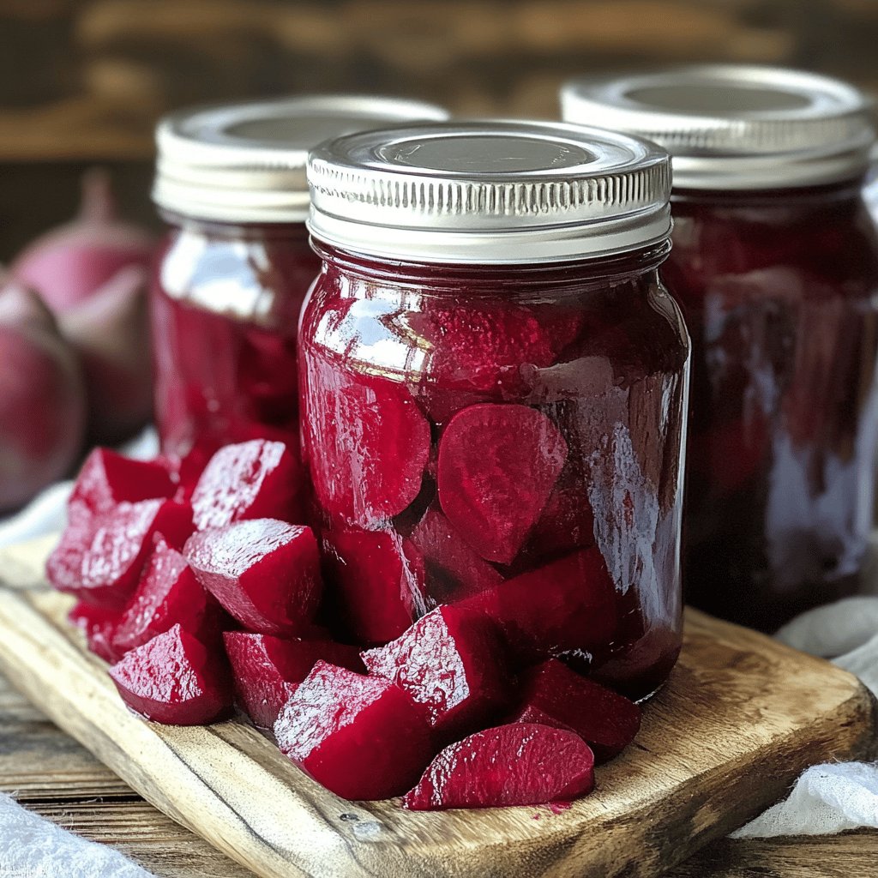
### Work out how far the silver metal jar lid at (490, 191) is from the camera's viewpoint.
16.8 inches

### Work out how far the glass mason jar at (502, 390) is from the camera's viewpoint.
17.1 inches

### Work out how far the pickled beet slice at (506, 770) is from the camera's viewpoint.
17.0 inches

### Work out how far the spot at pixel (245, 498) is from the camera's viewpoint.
19.2 inches

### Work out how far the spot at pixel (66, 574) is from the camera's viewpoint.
20.2 inches

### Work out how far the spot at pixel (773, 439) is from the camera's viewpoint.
20.8 inches

